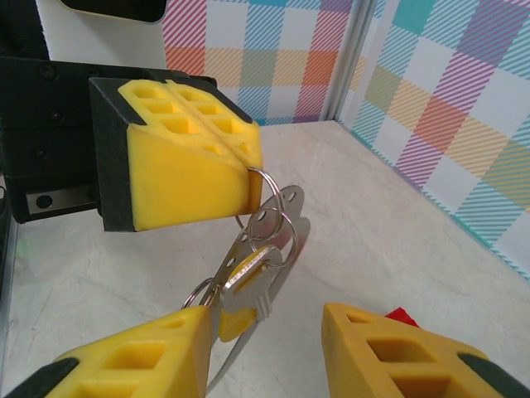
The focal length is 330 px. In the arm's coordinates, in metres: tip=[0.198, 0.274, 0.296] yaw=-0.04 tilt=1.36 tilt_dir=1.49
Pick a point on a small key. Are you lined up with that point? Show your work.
Small key: pixel (248, 278)
Spot straight below the gripper: below the image
Error right in the image ≈ -0.007 m
Error up in the image ≈ 0.013 m
Image right, in the arm's axes = (cos(yaw), sin(yaw)) = (cos(-0.04), sin(-0.04)) = (0.999, -0.040)
Image up, in the arm's axes = (-sin(yaw), cos(yaw)) = (0.040, 0.999)
Move = error right × image right + error up × image up = -0.007 × (0.999, -0.040) + 0.013 × (0.040, 0.999) = (-0.006, 0.013) m
Goal = tip + move = (0.198, 0.274) + (-0.006, 0.013) = (0.192, 0.287) m
Distance to move = √((-0.006)² + 0.013²) = 0.014 m
Lined up (within 0.02 m)? 0.014 < 0.02, so yes
